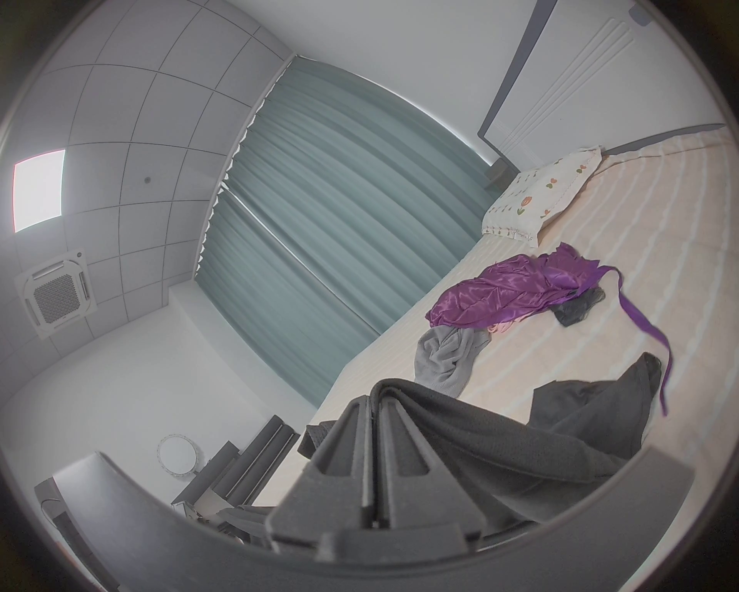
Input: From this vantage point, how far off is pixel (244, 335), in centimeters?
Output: approximately 253.1 centimeters
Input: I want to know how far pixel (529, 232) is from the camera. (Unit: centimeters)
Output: approximately 51.4 centimeters
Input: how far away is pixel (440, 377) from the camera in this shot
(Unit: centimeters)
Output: approximately 39.6 centimeters
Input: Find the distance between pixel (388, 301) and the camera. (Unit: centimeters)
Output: approximately 177.4 centimeters
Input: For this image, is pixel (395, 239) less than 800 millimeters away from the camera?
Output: no
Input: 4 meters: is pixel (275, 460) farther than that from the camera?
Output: no
